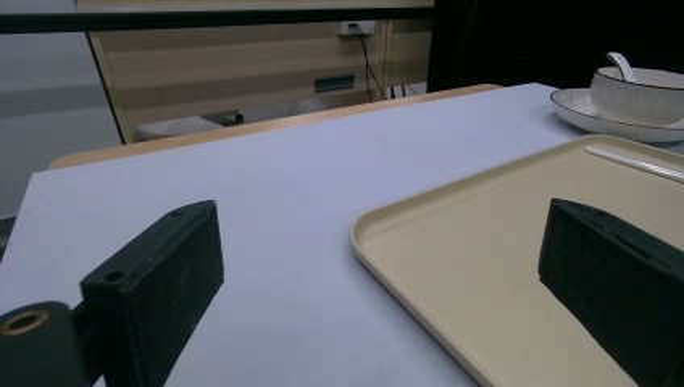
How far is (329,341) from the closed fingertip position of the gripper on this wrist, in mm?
100

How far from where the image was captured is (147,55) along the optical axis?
1.142m

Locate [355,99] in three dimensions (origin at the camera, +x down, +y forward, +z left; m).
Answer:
(-0.427, 1.591, -0.070)

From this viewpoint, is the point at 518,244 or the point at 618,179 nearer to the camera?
the point at 518,244

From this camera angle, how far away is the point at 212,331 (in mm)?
184

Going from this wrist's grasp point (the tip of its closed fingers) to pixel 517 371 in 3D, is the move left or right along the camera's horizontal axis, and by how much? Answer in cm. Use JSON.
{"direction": "right", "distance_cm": 7.4}

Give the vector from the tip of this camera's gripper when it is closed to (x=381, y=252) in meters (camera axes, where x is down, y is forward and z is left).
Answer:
(0.034, 0.129, -0.018)

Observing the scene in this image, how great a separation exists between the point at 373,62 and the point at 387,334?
4.954 ft

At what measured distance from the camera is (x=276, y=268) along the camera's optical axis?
0.744ft

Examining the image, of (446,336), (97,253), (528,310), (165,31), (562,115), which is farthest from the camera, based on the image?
(165,31)

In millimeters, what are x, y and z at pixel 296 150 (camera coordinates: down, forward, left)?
(-47, 390, 49)

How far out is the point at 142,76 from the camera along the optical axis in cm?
116.3

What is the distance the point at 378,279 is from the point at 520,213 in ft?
0.470

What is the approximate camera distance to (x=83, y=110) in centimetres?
105.9

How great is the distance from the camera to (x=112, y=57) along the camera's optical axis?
3.615 ft

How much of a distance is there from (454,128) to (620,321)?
417 mm

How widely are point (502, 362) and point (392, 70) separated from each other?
1.583 meters

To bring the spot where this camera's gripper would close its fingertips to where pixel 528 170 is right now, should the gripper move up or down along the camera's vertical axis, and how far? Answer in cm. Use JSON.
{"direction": "up", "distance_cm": 3.0}

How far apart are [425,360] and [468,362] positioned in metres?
0.021

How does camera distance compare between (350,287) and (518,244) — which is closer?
(350,287)

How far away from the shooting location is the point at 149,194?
0.302 meters

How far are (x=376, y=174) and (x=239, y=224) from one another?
0.142m

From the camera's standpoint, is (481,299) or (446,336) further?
(481,299)

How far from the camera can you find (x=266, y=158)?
0.369 m

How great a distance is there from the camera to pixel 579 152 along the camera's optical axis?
1.296ft

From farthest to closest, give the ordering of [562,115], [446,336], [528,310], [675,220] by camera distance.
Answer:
[562,115] > [675,220] > [528,310] > [446,336]

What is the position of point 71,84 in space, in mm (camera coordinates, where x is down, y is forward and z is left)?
(-318, 1017, 789)
